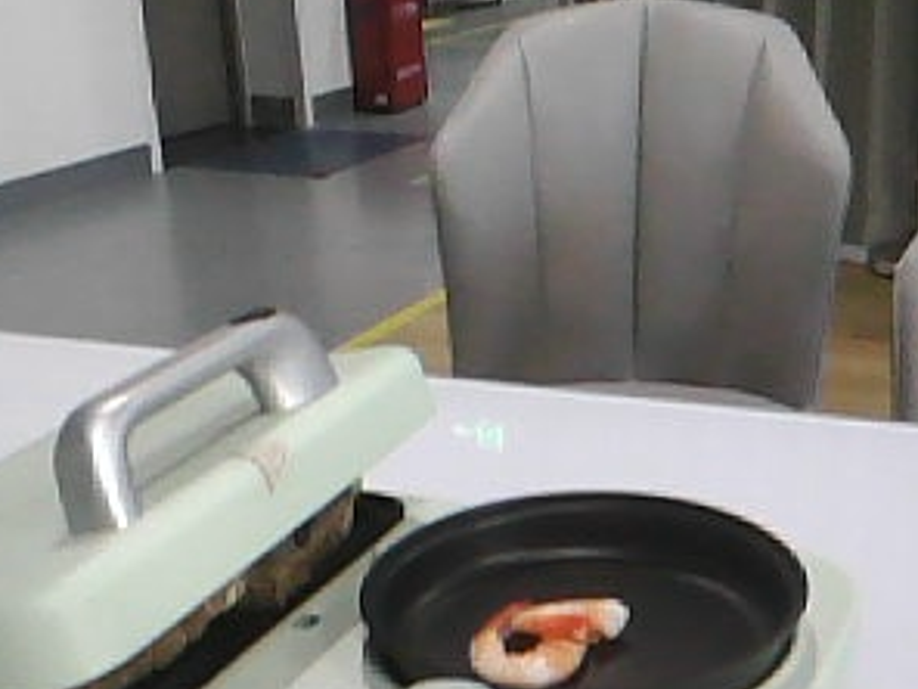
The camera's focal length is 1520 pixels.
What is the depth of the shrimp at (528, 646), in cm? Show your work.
Actual size ~ 4.8 cm
Endpoints: (469, 650), (602, 642)
Size in the image = sqrt((602 - 469)**2 + (650 - 642)**2) = 133 px
Depth = focal length * actual size / size in the image = 1520 * 4.8 / 133 = 54.9 cm
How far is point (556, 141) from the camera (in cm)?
181.8
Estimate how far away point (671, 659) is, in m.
0.55
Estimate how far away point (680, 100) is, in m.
1.81
